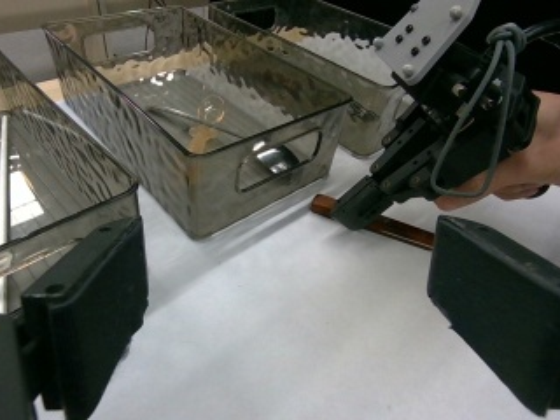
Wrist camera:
Q1. For this image, is the spot at x=513, y=317 less than 9.4 cm away from the camera?
A1. Yes.

Q2. Distance, the handle at x=396, y=230 to the spot at x=301, y=385? Reply in plain English.
A2. The distance is about 15 cm.

Q3. I'd like the distance from the camera to the handle at x=396, y=230. Reply in plain English.
A3. 30 cm or so.

